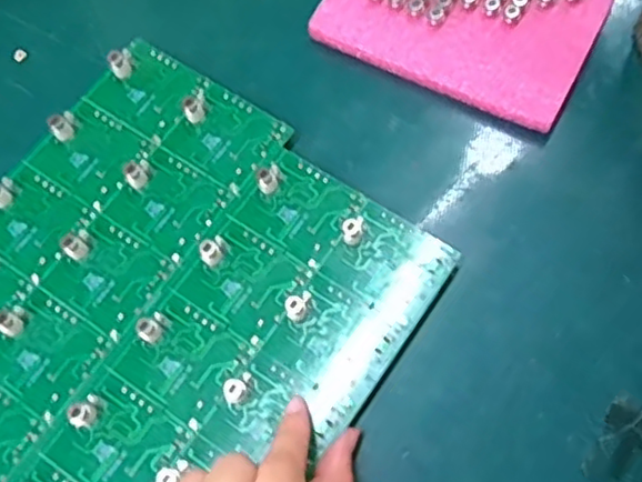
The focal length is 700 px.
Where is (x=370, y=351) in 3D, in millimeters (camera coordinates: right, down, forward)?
(23, 51, 318)

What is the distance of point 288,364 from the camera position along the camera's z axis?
1.052 feet

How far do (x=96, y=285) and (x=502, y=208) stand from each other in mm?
204

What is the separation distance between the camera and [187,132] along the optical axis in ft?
1.23

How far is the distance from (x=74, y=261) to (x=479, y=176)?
20.7cm

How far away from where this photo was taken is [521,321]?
328 mm

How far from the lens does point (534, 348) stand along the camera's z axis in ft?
1.06

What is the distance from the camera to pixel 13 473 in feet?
1.03

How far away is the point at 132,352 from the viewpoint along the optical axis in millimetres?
331

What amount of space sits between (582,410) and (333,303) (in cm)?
12.5

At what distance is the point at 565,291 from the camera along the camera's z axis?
1.085 feet

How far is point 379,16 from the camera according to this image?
388mm

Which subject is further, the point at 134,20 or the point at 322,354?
the point at 134,20

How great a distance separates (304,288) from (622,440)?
162 millimetres

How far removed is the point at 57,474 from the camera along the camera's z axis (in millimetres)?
312

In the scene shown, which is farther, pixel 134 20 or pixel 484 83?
pixel 134 20

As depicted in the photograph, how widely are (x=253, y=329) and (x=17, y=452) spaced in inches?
4.60

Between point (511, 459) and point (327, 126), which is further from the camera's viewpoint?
point (327, 126)

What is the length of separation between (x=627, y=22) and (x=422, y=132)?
136 mm

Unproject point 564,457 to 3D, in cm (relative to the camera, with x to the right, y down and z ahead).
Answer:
(10.9, 9.7, 30.1)

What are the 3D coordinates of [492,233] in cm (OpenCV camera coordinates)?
(8.7, -0.3, 34.5)

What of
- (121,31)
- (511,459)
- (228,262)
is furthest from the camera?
(121,31)

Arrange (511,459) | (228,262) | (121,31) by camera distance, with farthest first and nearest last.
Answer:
(121,31), (228,262), (511,459)
